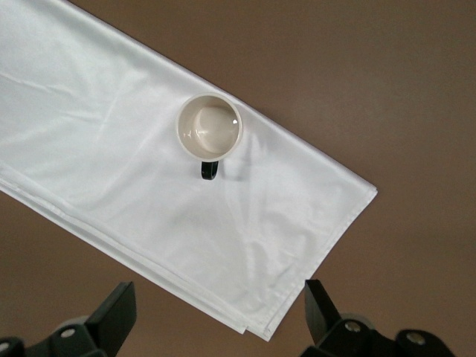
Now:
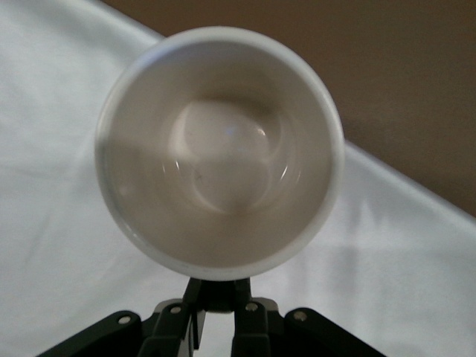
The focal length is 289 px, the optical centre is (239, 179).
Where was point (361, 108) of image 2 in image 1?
[254, 85]
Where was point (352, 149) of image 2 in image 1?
[250, 106]
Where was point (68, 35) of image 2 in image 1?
[110, 49]
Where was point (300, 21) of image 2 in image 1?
[224, 41]
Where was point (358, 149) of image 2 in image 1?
[252, 106]
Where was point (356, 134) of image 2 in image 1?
[252, 99]
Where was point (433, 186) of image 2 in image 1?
[291, 125]
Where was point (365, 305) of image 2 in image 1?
[257, 187]
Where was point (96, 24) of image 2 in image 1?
[124, 43]
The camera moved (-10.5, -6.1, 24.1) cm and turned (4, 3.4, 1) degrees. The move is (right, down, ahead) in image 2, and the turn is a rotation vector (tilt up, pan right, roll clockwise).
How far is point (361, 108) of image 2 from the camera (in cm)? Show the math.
In image 1: (254, 85)
Lens distortion: small
With the camera's turn undone = (254, 85) rotated by (-4, -3.4, -1) degrees = (235, 107)
Shift in x = 235 − 361 = -126 px
Pixels from centre = 235 − 239 = -4 px
Depth = (focal length × move right − pixels from centre × move ahead) / shift = (289 × (-10.5) − (-4) × 24.1) / (-126) = (-3034.5 − (-96.4)) / (-126) = -2938.1 / (-126) = 23.3 cm
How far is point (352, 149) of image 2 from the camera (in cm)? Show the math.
In image 1: (250, 106)
Lens distortion: small
With the camera's turn undone = (250, 106) rotated by (-4, -3.4, -1) degrees = (232, 127)
Shift in x = 232 − 352 = -120 px
Pixels from centre = 232 − 239 = -7 px
Depth = (focal length × move right − pixels from centre × move ahead) / shift = (289 × (-10.5) − (-7) × 24.1) / (-120) = (-3034.5 − (-168.7)) / (-120) = -2865.8 / (-120) = 23.9 cm
